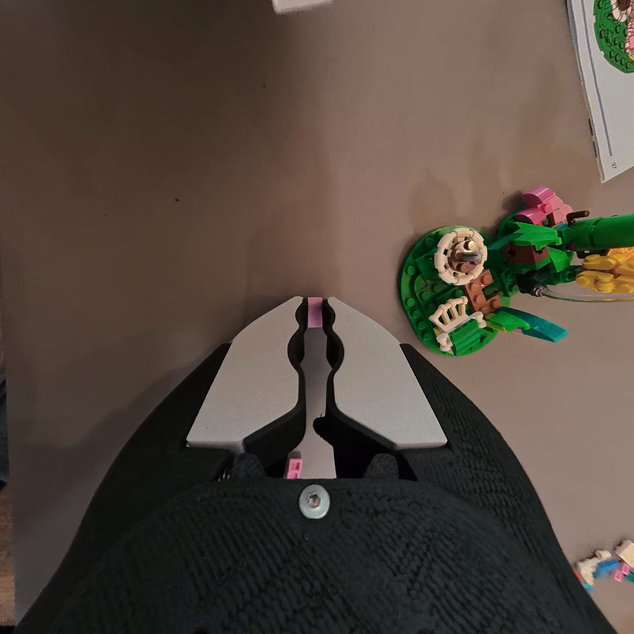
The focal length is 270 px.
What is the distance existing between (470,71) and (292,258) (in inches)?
5.22

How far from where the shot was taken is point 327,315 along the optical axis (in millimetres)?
122

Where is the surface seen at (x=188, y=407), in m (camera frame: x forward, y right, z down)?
(0.072, -0.035, 0.025)

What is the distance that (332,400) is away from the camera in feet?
0.245

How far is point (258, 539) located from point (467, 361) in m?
0.166

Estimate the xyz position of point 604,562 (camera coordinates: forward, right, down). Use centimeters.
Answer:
(22.4, 24.2, 20.7)

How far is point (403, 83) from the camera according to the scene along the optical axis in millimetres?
133

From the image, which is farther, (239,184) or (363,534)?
(239,184)

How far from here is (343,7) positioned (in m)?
0.123

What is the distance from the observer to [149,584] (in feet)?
0.133

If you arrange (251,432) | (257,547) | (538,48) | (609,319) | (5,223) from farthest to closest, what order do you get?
(609,319) > (538,48) > (5,223) > (251,432) > (257,547)

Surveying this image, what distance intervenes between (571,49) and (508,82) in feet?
0.130

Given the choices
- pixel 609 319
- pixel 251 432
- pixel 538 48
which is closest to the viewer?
pixel 251 432

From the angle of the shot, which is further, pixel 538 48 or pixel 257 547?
pixel 538 48

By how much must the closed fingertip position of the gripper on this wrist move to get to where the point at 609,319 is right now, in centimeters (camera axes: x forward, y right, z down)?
(3.8, 20.1, 1.0)

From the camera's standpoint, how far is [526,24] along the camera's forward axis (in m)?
0.137

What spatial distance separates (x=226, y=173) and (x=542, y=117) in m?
0.175

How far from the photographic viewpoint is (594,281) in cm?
12.9

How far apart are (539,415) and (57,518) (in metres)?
0.310

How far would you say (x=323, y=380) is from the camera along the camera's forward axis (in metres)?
0.159

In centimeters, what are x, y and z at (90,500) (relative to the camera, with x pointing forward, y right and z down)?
(15.1, -12.9, 10.4)

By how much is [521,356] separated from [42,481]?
11.59 inches

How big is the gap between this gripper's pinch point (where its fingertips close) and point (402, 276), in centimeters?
5.1

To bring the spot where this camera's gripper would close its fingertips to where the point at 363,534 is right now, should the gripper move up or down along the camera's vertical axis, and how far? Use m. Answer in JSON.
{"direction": "down", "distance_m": 0.045}

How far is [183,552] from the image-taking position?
44 millimetres

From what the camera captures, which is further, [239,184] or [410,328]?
[410,328]

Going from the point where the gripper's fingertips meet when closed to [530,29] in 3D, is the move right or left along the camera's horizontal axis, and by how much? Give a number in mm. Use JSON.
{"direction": "right", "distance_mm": 111}
